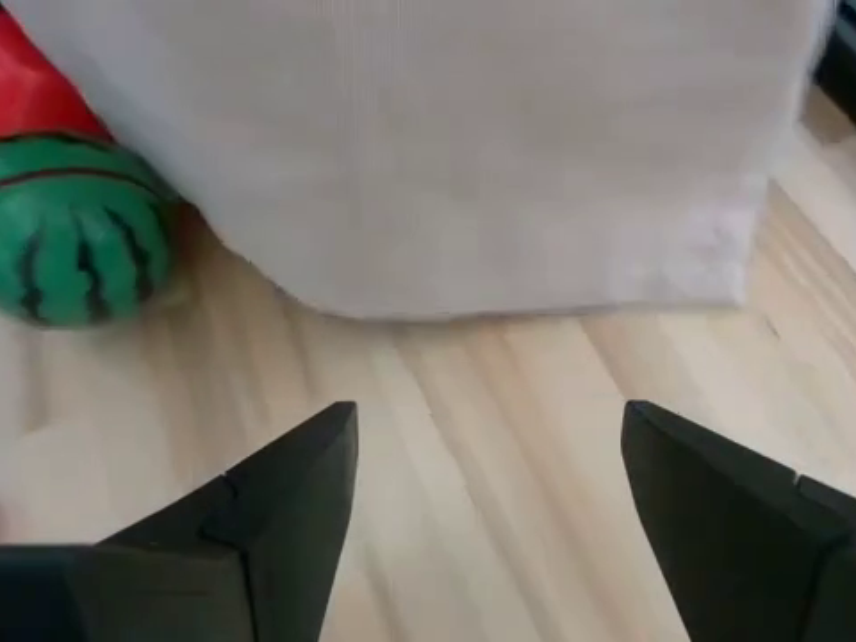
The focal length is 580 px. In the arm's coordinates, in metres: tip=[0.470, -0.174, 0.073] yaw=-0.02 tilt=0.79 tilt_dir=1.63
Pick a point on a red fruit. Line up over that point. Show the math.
Red fruit: pixel (18, 98)
Spot straight below the gripper: (501, 490)
Gap right in the picture ≈ -0.153 m
Gap up in the picture ≈ 0.115 m
Picture right, in the arm's axes = (cos(yaw), sin(yaw)) = (cos(-0.02), sin(-0.02)) = (1.000, -0.020)
Picture up, in the arm's axes = (-sin(yaw), cos(yaw)) = (0.020, 1.000)
Move = gap right * picture right + gap up * picture up = -0.153 * (1.000, -0.020) + 0.115 * (0.020, 1.000) = (-0.151, 0.118) m
Target = tip + move = (0.470, -0.174) + (-0.151, 0.118) = (0.319, -0.056) m
Distance to move = sqrt((-0.151)^2 + 0.118^2) = 0.192 m
Already lined up (within 0.02 m)? 0.192 >= 0.02, so no
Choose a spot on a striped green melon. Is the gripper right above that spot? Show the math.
Striped green melon: pixel (59, 205)
Spot straight below the gripper: (501, 490)
Gap right in the picture ≈ -0.122 m
Gap up in the picture ≈ 0.070 m
Picture right, in the arm's axes = (cos(yaw), sin(yaw)) = (cos(-0.02), sin(-0.02)) = (1.000, -0.020)
Picture up, in the arm's axes = (-sin(yaw), cos(yaw)) = (0.020, 1.000)
Move = gap right * picture right + gap up * picture up = -0.122 * (1.000, -0.020) + 0.070 * (0.020, 1.000) = (-0.121, 0.072) m
Target = tip + move = (0.470, -0.174) + (-0.121, 0.072) = (0.349, -0.102) m
Distance to move = sqrt((-0.121)^2 + 0.072^2) = 0.141 m
Lined up (within 0.02 m)? 0.141 >= 0.02, so no
